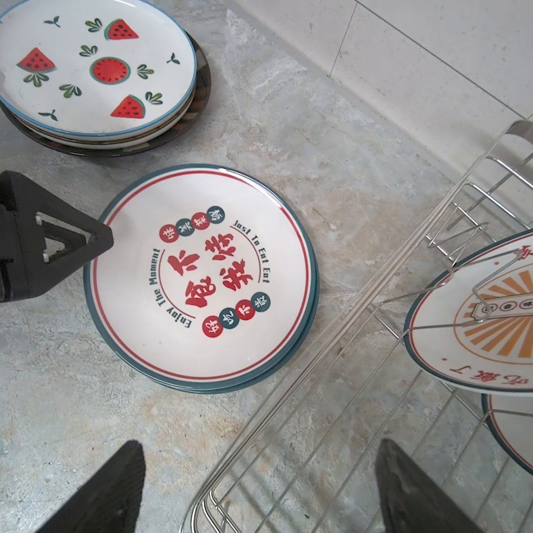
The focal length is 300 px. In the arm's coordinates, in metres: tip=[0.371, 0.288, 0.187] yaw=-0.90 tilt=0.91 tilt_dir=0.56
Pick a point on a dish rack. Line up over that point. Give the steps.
Dish rack: pixel (292, 476)
Going straight down, the gripper lands at: (221, 444)
Gap right in the image ≈ 0.060 m
Gap up in the image ≈ -0.023 m
Image right, in the arm's axes = (cos(yaw), sin(yaw)) = (cos(-0.90), sin(-0.90)) = (0.622, -0.783)
Image up, in the arm's axes = (-sin(yaw), cos(yaw)) = (0.783, 0.622)
Move = gap right * image right + gap up * image up = 0.060 * (0.622, -0.783) + (-0.023) * (0.783, 0.622) = (0.019, -0.061) m
New position = tip + move = (0.371, 0.288) + (0.019, -0.061) = (0.390, 0.227) m
Distance to move = sqrt(0.019^2 + (-0.061)^2) = 0.064 m
Lined up already (within 0.02 m)? 0.064 >= 0.02, so no
